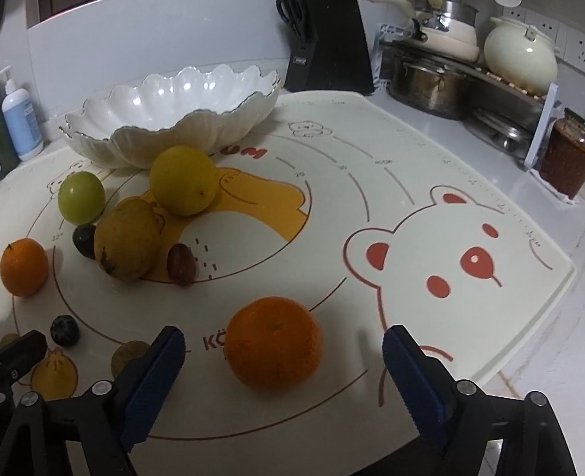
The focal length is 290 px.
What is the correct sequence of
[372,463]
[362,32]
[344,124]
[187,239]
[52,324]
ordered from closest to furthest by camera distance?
[372,463]
[52,324]
[187,239]
[344,124]
[362,32]

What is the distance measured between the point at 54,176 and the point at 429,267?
444 mm

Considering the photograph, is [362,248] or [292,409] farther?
[362,248]

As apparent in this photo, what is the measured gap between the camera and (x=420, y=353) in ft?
0.279

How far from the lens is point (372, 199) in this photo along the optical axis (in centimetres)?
25.0

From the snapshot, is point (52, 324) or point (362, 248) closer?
point (52, 324)

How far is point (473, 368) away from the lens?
13.4 centimetres

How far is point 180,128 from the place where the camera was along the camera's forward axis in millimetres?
215

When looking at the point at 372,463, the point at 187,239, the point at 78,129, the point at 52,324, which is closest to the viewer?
the point at 372,463

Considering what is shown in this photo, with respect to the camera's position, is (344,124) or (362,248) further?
(344,124)

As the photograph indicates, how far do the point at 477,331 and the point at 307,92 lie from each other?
0.462 metres

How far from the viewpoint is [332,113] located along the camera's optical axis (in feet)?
1.380

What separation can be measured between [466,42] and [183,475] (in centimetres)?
70.2

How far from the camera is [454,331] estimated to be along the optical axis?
15.4 centimetres

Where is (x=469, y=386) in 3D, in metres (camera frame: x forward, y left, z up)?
(0.065, -0.053, -0.043)

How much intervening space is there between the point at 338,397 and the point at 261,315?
0.059 metres

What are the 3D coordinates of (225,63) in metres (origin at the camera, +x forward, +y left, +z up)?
(0.479, 0.128, 0.347)

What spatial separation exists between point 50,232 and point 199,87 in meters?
0.315

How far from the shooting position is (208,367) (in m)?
0.134

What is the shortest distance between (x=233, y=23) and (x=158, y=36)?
0.145 meters

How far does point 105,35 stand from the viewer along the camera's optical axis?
1.081 feet

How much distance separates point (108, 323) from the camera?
14.6 centimetres

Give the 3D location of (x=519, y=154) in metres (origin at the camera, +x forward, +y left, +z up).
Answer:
(0.419, -0.453, 0.172)
